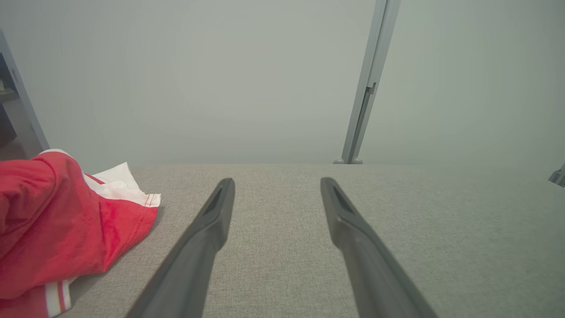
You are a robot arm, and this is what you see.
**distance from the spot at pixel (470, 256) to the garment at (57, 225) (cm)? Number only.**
44

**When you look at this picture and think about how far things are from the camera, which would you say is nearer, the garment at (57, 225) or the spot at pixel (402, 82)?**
garment at (57, 225)

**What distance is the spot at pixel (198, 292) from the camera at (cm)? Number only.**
7

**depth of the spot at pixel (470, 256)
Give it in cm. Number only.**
26

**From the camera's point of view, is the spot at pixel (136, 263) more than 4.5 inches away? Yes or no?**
yes

